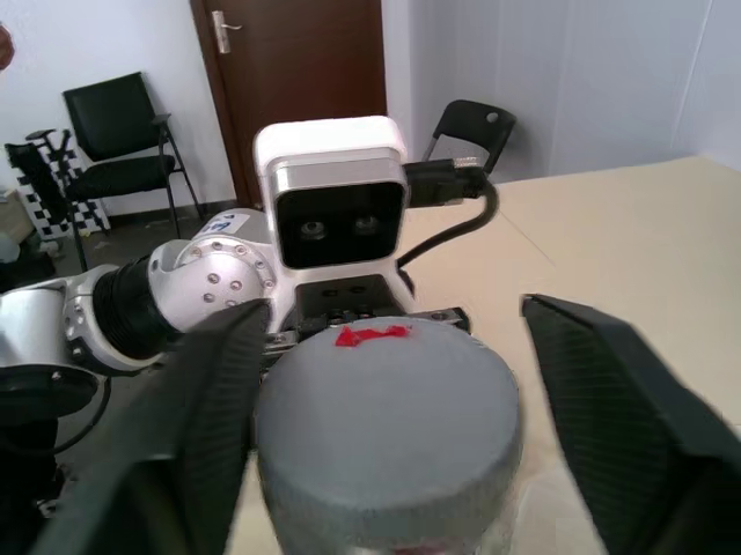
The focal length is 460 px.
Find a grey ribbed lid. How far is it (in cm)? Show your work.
Location: (389, 445)
Edge pixels: (258, 439), (519, 424)
Apparent size = sqrt((519 - 258)^2 + (439 - 424)^2) = 261 px
Physical size ≈ 4.3 cm
Distance = focal length * physical size / apparent size = 460 * 4.3 / 261 = 7.6 cm
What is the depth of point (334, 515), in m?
0.065
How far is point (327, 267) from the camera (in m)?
0.161
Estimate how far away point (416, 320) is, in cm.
10.0
